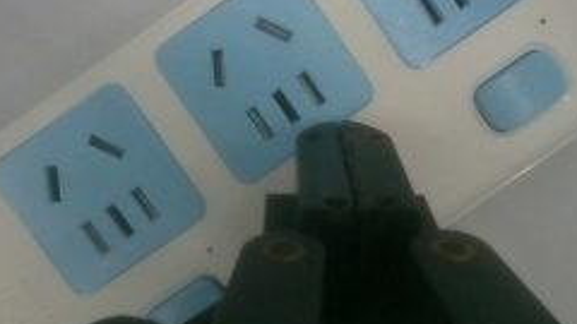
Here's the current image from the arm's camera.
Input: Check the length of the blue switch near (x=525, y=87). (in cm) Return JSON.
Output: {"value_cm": 1.9}
